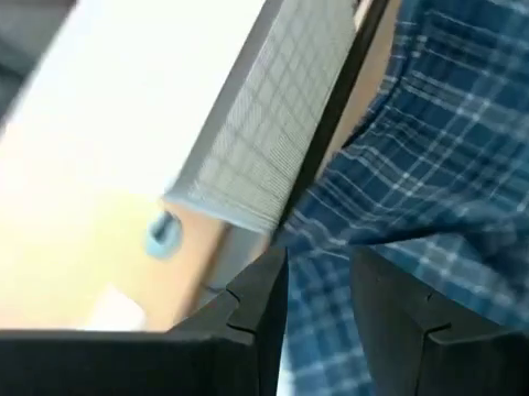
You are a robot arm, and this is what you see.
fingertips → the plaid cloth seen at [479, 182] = 29cm.
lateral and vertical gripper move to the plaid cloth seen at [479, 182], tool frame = 17cm to the right, then 4cm down.
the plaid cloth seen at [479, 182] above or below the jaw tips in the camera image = Above.
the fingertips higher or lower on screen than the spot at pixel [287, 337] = Higher.
